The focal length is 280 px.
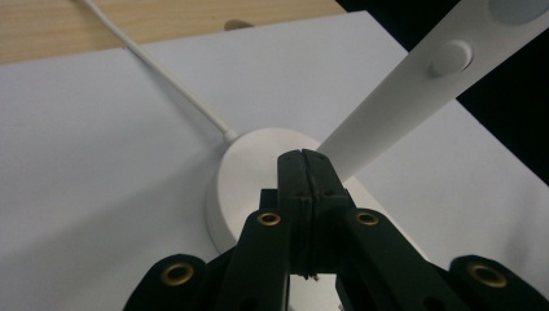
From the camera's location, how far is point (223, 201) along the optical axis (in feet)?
0.489

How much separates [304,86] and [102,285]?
0.229 m

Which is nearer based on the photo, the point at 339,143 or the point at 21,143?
the point at 339,143

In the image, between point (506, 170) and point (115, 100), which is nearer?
point (115, 100)

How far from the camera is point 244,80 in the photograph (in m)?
0.250

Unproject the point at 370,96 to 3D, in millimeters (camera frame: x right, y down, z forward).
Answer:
(37, -23, 109)

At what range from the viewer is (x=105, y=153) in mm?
167

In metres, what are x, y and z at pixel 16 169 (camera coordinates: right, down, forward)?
(-0.133, 0.007, 0.144)

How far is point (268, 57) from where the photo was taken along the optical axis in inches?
11.11

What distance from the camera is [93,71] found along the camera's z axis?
192 mm

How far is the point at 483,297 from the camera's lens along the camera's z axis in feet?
0.164

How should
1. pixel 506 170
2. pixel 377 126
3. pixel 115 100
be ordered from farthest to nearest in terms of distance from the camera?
pixel 506 170, pixel 115 100, pixel 377 126

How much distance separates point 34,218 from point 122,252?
44 mm

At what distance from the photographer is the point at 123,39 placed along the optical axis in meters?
0.220

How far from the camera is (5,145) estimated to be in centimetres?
14.8

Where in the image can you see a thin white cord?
(162,70)

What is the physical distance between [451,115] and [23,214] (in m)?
0.449

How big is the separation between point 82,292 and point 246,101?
167 mm
